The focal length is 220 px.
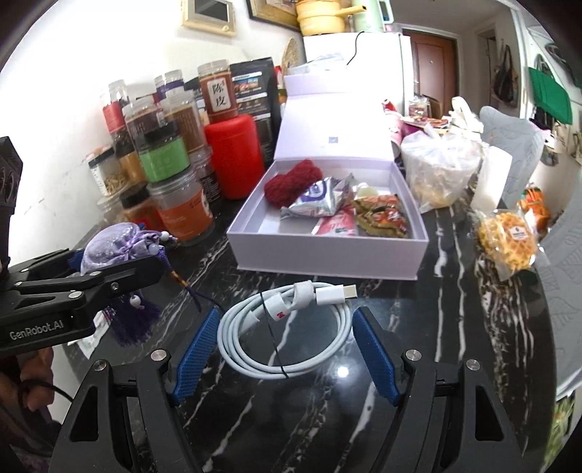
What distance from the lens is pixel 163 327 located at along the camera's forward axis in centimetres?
22.9

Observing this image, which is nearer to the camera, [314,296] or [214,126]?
[314,296]

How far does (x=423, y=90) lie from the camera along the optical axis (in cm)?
240.8

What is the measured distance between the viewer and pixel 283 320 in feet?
0.731

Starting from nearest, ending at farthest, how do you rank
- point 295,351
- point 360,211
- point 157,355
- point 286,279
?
point 157,355, point 295,351, point 286,279, point 360,211

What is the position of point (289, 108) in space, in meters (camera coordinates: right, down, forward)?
(0.007, -0.320, 0.444)

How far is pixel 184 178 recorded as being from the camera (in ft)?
0.919

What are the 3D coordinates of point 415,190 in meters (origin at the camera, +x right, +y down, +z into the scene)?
(0.219, -0.098, 0.325)

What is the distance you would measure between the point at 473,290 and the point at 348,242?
0.581 feet

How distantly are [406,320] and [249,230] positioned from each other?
0.226m

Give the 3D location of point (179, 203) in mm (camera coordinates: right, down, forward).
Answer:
(-152, -64, 292)

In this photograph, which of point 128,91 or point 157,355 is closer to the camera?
point 157,355

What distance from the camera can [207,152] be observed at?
1.109ft

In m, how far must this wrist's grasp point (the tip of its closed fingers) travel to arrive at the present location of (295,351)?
0.090

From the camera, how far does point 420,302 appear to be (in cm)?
20.8

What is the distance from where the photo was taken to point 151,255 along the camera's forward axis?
0.124m

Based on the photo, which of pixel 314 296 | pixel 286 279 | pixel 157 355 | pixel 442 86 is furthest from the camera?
pixel 442 86

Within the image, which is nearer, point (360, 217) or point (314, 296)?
point (314, 296)

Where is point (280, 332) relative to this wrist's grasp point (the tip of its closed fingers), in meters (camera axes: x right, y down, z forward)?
(-0.007, 0.047, 0.083)

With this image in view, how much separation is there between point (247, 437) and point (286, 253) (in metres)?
0.192

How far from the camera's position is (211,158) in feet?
1.192

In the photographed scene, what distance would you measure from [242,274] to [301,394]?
163mm

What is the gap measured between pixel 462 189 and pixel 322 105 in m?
0.340

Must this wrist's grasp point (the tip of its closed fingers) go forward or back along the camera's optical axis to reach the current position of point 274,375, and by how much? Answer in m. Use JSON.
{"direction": "back", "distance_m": 0.028}

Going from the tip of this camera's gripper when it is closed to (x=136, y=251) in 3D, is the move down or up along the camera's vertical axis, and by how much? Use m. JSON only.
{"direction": "up", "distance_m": 0.034}

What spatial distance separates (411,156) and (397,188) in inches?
2.42

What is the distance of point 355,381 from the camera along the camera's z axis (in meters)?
0.164
